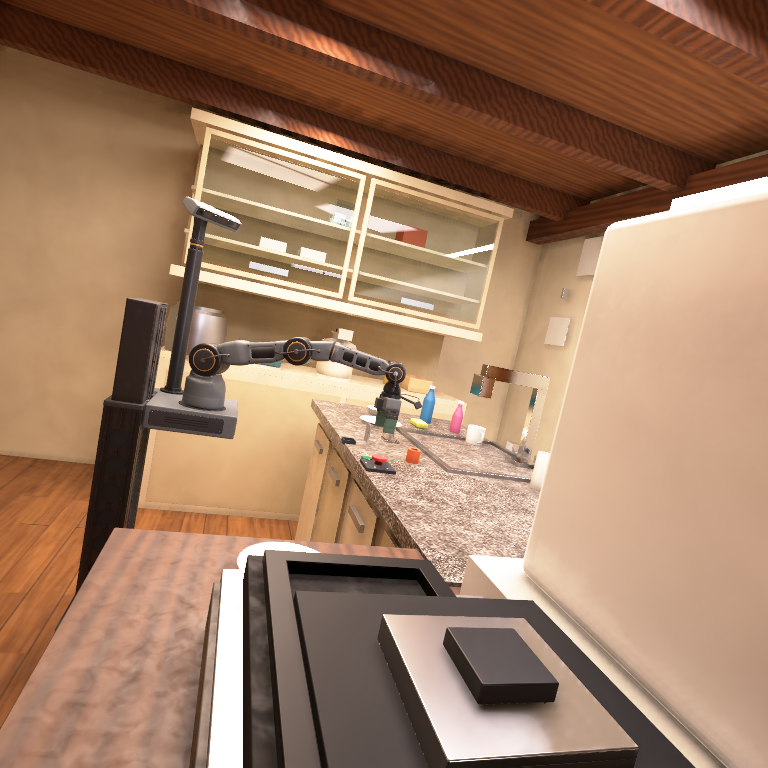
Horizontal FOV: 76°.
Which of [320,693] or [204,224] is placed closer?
[320,693]

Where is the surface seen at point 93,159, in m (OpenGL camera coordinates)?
(-1.935, 1.495, -3.268)

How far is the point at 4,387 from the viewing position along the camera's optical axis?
3334 mm

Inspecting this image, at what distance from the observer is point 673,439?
617 millimetres

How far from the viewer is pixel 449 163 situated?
3.402 metres

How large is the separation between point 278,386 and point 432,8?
2109 mm

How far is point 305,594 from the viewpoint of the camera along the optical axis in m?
0.590

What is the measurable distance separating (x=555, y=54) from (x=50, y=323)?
3.406m

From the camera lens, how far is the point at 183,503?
309.1 centimetres

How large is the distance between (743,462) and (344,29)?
233.0 centimetres

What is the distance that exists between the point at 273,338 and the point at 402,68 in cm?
201.6

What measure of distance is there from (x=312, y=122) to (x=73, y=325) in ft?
6.970

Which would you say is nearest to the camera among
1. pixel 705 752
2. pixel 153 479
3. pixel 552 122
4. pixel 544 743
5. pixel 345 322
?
pixel 544 743

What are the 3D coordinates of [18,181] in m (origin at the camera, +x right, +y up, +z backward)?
(-2.365, 1.310, -3.175)

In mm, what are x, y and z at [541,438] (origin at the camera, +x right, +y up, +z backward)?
(1229, -425, -3829)

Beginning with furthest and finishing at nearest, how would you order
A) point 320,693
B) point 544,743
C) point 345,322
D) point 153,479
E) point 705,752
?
point 345,322 → point 153,479 → point 705,752 → point 320,693 → point 544,743

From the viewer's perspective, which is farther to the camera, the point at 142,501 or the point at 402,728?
the point at 142,501

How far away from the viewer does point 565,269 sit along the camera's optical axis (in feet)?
12.794

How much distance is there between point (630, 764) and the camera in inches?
16.27

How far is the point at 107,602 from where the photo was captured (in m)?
0.731

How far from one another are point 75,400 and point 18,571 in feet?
5.163

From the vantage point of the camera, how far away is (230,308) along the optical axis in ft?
11.590

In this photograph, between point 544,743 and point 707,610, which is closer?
point 544,743
